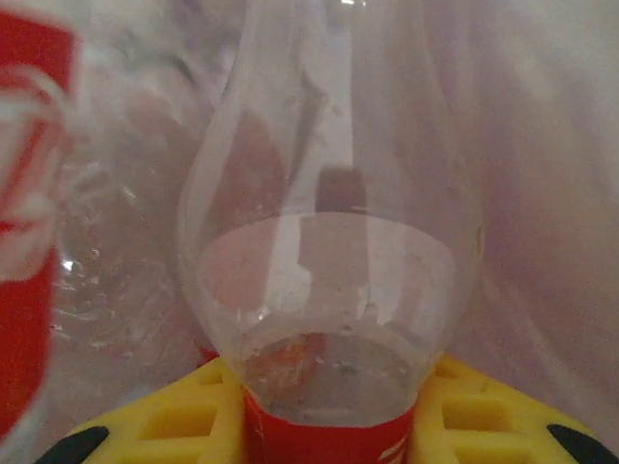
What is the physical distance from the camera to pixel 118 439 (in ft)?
0.204

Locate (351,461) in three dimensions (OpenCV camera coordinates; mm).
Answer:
(6, 34, 64)

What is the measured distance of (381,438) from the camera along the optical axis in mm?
65

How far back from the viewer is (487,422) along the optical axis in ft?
0.231

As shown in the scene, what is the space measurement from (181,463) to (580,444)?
0.181 feet

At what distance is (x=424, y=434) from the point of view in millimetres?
62

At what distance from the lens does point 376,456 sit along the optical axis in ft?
0.216

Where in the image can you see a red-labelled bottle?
[330, 230]

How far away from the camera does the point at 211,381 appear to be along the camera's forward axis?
8.1 cm

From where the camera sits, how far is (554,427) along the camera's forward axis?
2.43 inches

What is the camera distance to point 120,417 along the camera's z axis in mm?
68

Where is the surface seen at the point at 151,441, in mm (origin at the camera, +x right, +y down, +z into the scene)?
(-22, 30, 61)
